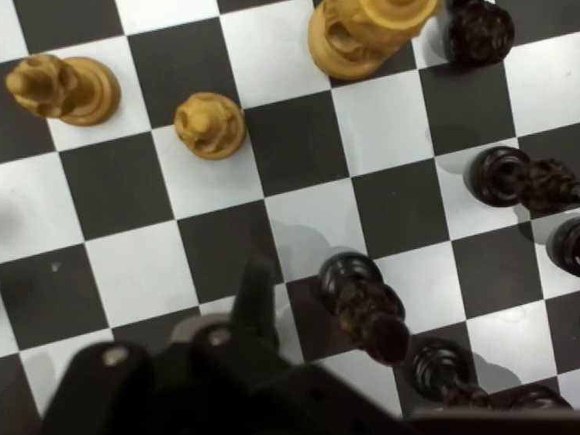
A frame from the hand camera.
Tell me how far into the scene the spot at pixel (339, 156) sits, measured from the camera. [cm] Just the number.
Answer: 25
Camera distance of the spot at pixel (551, 247) in cm? Just the number.
Answer: 26
Let me know whether the spot at pixel (121, 367) is farther from the camera than 6cm. Reply YES or NO.
Answer: YES.
Please report the distance between the lens and the spot at pixel (74, 235). [cm] Just the number.
Answer: 25
